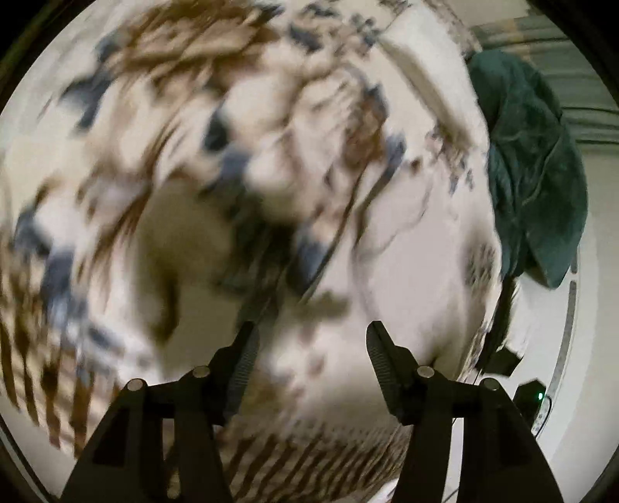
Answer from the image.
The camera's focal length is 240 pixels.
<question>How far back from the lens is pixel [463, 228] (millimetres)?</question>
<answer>356 millimetres</answer>
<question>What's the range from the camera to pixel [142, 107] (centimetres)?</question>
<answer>10.6 centimetres</answer>
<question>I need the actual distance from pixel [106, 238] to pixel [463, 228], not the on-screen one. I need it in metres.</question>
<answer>0.472 metres</answer>
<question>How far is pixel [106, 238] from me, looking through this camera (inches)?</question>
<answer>4.2 inches</answer>
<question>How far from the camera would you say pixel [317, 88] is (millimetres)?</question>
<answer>189 millimetres</answer>
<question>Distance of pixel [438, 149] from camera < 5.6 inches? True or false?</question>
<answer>False</answer>
